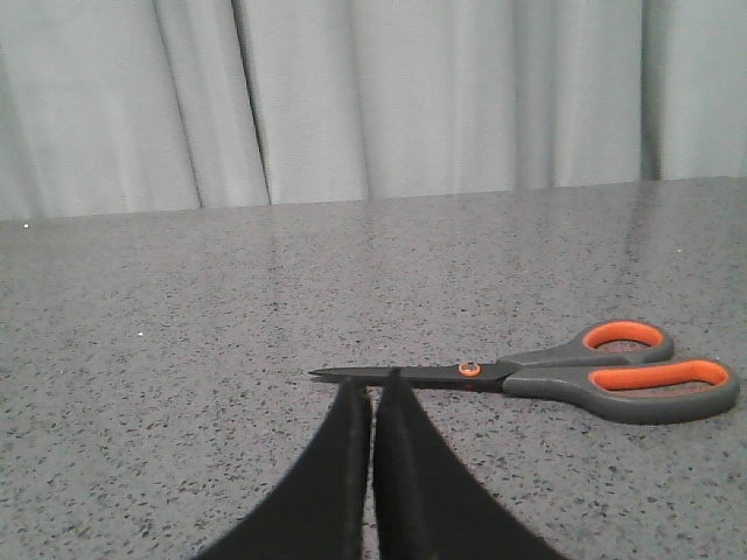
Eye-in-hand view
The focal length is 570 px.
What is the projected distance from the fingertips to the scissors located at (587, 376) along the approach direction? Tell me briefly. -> Close to 136 mm.
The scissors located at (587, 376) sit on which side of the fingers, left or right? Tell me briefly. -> Right!
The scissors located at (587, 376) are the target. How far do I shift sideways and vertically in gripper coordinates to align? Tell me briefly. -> You'd move 102 mm to the right and 76 mm down.
